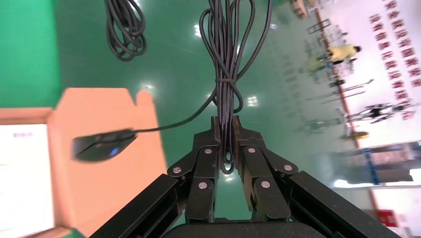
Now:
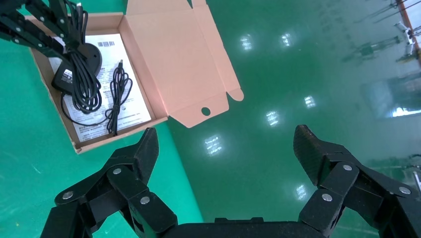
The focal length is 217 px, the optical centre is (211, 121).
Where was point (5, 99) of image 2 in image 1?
out of view
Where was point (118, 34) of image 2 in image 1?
[44, 125]
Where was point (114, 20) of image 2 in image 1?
[40, 114]
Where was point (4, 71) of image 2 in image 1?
out of view
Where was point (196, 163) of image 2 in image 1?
out of view
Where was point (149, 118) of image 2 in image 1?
[53, 226]
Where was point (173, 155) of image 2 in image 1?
out of view
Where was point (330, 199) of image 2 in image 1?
on the gripper
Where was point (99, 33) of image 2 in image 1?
[18, 125]
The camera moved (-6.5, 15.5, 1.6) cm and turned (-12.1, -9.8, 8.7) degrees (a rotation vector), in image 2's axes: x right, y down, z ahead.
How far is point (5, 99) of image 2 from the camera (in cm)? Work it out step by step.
In image 1: out of view, so can't triangulate
Depth ≈ 35.4 cm
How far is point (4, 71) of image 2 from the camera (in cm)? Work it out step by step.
In image 1: out of view, so can't triangulate
Depth ≈ 36.0 cm
